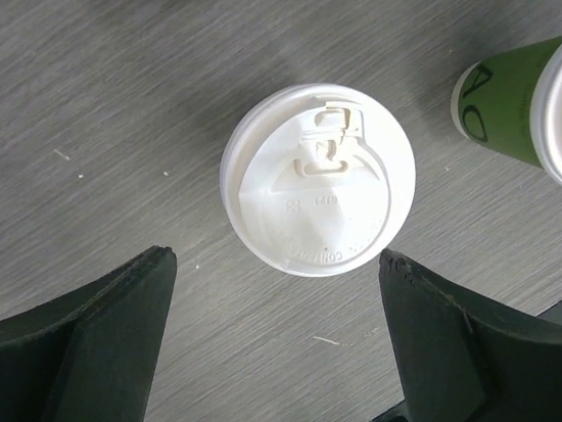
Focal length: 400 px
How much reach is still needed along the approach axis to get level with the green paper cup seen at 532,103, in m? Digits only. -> 0.083
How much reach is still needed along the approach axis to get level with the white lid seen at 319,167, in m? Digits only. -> 0.041
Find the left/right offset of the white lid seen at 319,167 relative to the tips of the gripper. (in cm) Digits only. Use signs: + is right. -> +1.8
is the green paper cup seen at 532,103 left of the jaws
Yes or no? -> No
